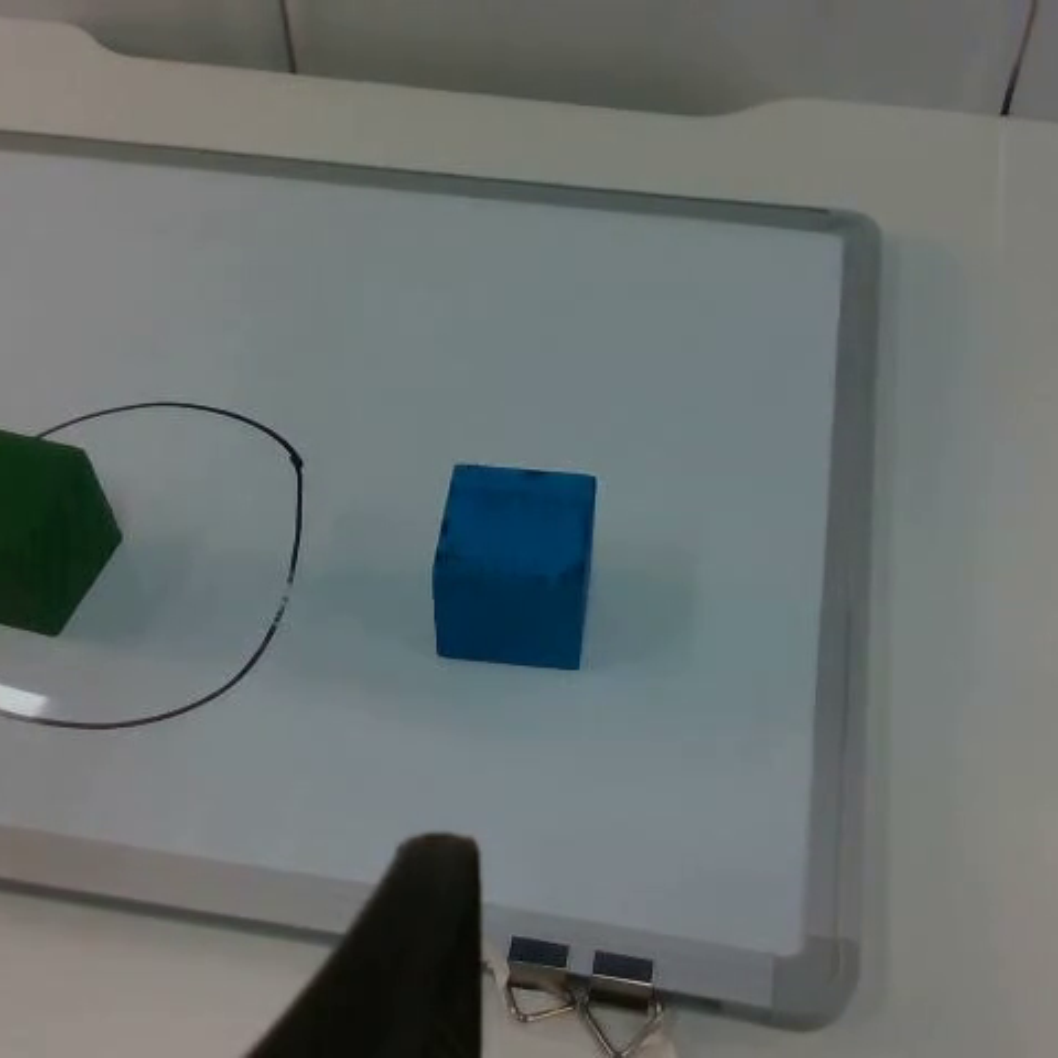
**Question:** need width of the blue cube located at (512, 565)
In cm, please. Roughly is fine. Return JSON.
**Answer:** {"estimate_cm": 5}

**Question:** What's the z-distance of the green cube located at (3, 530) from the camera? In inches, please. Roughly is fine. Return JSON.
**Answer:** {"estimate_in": 18}

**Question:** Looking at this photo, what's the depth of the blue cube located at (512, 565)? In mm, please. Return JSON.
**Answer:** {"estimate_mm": 435}

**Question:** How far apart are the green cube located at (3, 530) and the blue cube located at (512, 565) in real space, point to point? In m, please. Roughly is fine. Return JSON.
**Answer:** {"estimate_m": 0.17}

